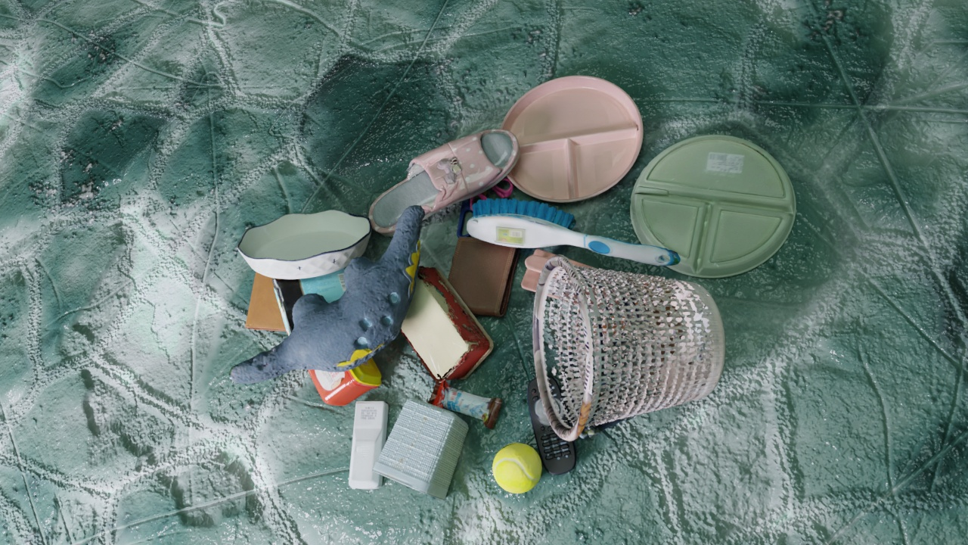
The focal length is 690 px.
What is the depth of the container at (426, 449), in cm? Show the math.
Edge pixels: (439, 407), (407, 486)
Actual span parallel to the image plane ≈ 11.8 cm
Span in pixels = √((439 − 407)² + (486 − 407)²) = 85 px
Distance from the camera = focal length × actual span / span in pixels = 690 × 11.8 / 85 = 95.8 cm
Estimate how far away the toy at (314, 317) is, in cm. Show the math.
Edge pixels: (230, 378), (424, 216)
Actual span parallel to the image plane ≈ 35.1 cm
Span in pixels = √((424 − 230)² + (378 − 216)²) = 253 px
Distance from the camera = focal length × actual span / span in pixels = 690 × 35.1 / 253 = 95.7 cm
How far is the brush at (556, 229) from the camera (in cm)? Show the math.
Edge pixels: (465, 227), (678, 254)
Actual span parallel to the image plane ≈ 31.0 cm
Span in pixels = √((678 − 465)² + (254 − 227)²) = 215 px
Distance from the camera = focal length × actual span / span in pixels = 690 × 31.0 / 215 = 99.5 cm
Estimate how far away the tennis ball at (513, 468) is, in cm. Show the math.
Edge pixels: (517, 442), (517, 493)
Actual span parallel to the image plane ≈ 6.8 cm
Span in pixels = 493 − 442 = 51 px
Distance from the camera = focal length × actual span / span in pixels = 690 × 6.8 / 51 = 92.0 cm
